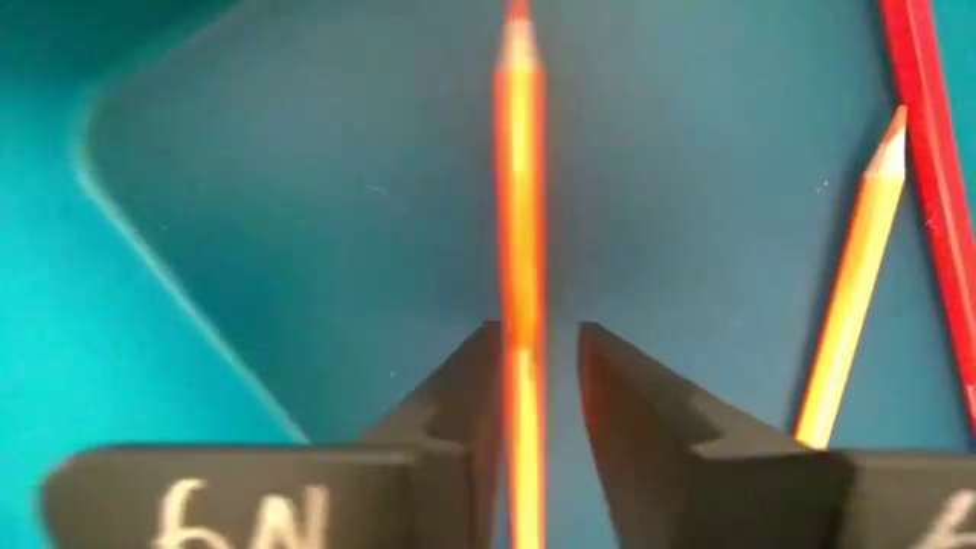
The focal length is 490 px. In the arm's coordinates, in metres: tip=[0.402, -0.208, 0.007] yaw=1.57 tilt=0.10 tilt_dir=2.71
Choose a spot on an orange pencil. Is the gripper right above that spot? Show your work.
Orange pencil: pixel (520, 182)
Where the gripper would land: (527, 341)
Gap right in the image ≈ -0.003 m
Gap up in the image ≈ 0.038 m
Image right, in the arm's axes = (cos(yaw), sin(yaw)) = (cos(1.57), sin(1.57)) = (0.001, 1.000)
Image up, in the arm's axes = (-sin(yaw), cos(yaw)) = (-1.000, 0.001)
Move = gap right × image right + gap up × image up = -0.003 × (0.001, 1.000) + 0.038 × (-1.000, 0.001) = (-0.038, -0.003) m
New position = tip + move = (0.402, -0.208) + (-0.038, -0.003) = (0.364, -0.211) m
Distance to move = √((-0.038)² + (-0.003)²) = 0.038 m
Lined up (within 0.02 m)? 0.038 ≥ 0.02, so no
